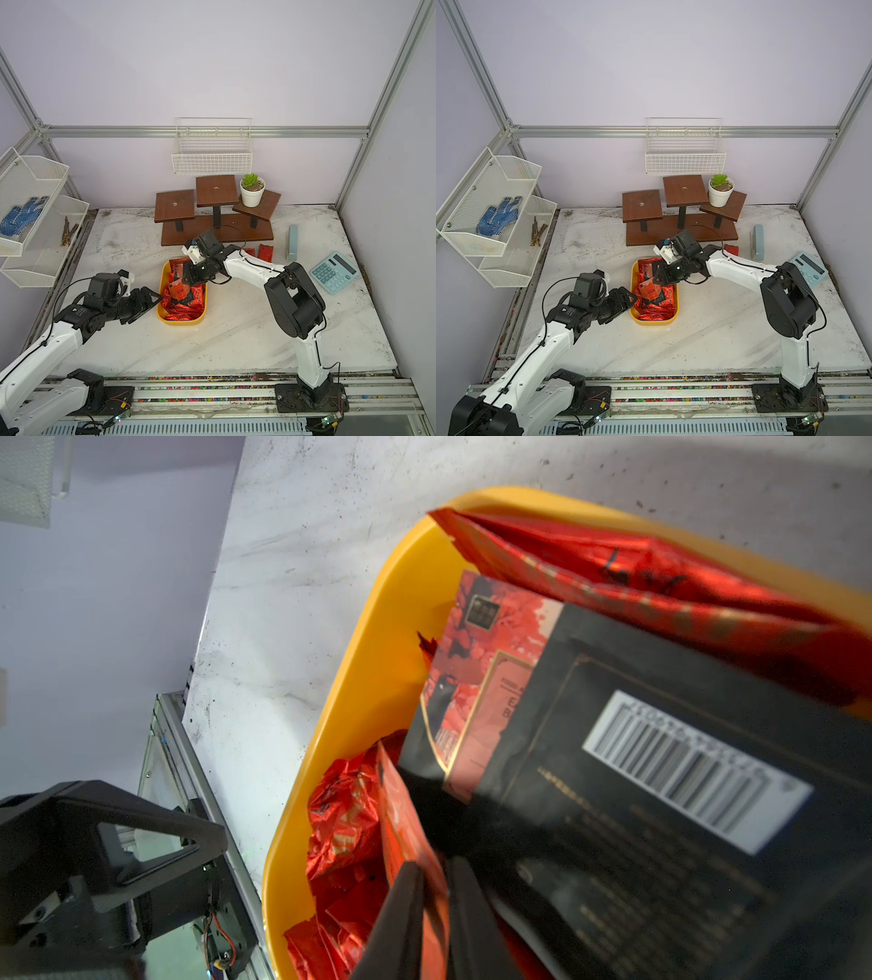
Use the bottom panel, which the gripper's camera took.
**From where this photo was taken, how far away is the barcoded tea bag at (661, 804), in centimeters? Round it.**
7 cm.

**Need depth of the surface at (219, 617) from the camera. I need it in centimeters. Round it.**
38 cm.

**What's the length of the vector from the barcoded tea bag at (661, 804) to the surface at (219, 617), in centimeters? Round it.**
46 cm.

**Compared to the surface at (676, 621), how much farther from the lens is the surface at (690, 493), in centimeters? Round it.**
5 cm.

